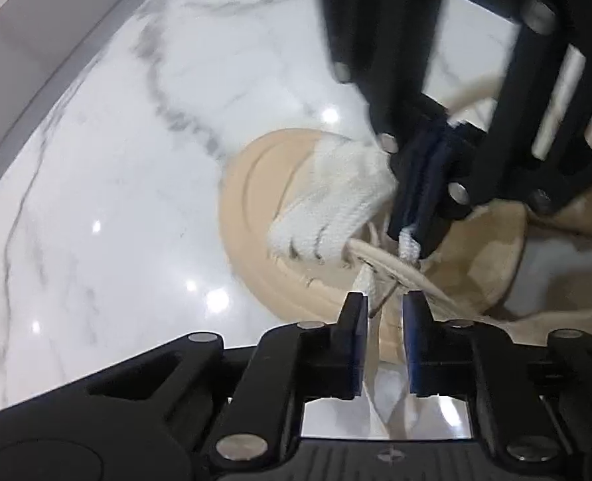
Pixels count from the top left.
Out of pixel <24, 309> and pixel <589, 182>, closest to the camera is pixel <589, 182>.
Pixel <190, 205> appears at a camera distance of 13.8 inches.
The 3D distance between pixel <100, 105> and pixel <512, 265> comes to 16.4 inches.
